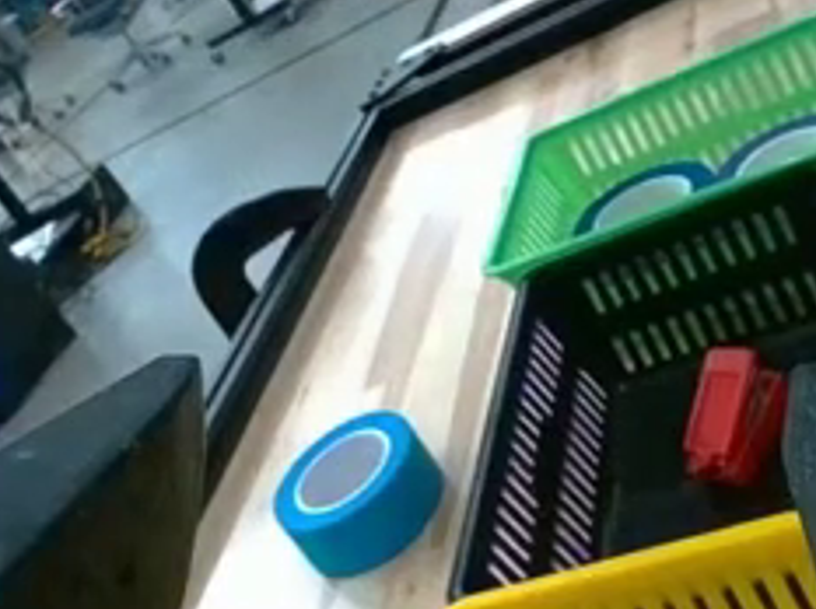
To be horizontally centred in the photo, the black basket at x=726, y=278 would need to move left.
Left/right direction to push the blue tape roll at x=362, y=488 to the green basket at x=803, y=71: right.
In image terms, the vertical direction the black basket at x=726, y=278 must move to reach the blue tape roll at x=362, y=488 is down.
